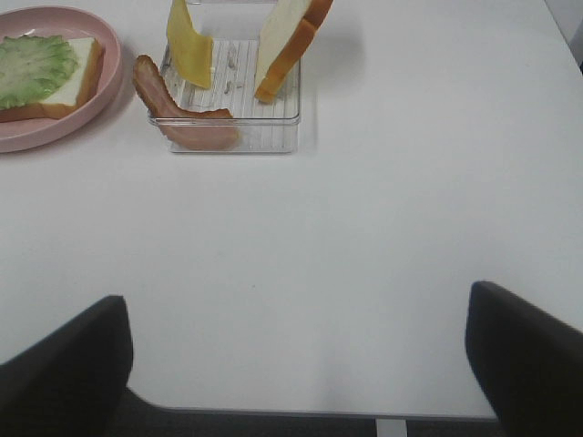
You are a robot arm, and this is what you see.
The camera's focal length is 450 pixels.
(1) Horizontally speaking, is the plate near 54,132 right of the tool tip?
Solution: No.
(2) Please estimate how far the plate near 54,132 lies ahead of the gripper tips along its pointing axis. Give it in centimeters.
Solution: Approximately 32.2 cm.
